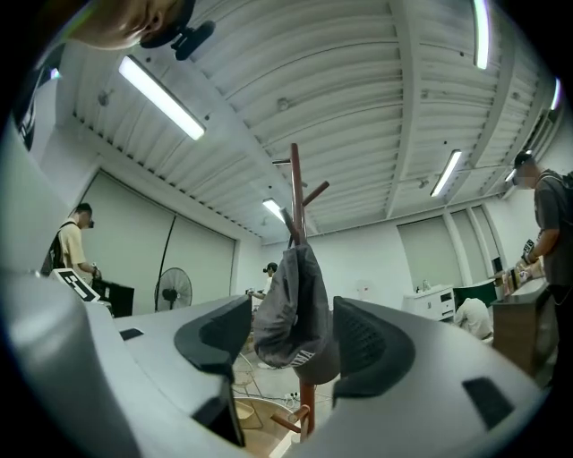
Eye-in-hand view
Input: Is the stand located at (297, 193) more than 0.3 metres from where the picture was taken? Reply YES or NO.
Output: YES
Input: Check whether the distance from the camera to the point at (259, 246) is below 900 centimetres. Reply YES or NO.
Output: YES
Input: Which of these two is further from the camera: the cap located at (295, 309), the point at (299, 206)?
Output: The point at (299, 206), by depth.
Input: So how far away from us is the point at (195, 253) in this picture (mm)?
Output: It's roughly 3678 millimetres from the lens.
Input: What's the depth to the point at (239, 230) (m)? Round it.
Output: Approximately 5.07 metres.
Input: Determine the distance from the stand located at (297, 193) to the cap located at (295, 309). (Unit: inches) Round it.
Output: Close to 14 inches.
